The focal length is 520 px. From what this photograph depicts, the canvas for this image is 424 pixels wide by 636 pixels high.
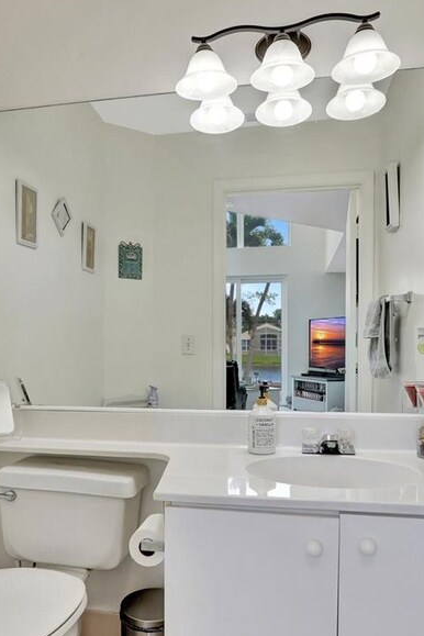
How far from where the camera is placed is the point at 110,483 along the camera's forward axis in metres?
1.56

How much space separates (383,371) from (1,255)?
4.57 ft

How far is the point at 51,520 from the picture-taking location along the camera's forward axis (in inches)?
62.6

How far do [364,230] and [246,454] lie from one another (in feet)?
2.64

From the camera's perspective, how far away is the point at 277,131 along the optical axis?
1729mm

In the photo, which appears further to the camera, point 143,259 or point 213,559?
point 143,259

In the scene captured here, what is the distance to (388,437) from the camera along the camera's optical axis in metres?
1.65

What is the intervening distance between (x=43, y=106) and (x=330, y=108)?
1001mm

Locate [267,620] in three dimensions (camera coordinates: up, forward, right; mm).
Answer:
(-685, 1158, 123)

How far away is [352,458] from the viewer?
5.04 feet

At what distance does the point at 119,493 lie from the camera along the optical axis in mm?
1550

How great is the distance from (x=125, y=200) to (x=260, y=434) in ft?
3.03

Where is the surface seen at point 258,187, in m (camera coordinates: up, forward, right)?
(0.43, 1.75, 0.15)

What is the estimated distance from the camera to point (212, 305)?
176cm

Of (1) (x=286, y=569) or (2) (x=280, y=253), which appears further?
(2) (x=280, y=253)

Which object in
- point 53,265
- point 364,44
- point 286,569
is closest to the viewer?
point 286,569

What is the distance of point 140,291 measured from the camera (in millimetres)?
1796

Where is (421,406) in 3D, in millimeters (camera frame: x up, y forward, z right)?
(-274, 1620, 633)

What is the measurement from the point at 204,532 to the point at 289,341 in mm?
734

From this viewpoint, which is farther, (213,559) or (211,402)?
(211,402)

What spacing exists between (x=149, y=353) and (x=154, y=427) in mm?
258

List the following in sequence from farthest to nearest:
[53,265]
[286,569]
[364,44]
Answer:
[53,265], [364,44], [286,569]

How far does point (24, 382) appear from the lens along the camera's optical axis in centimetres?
183
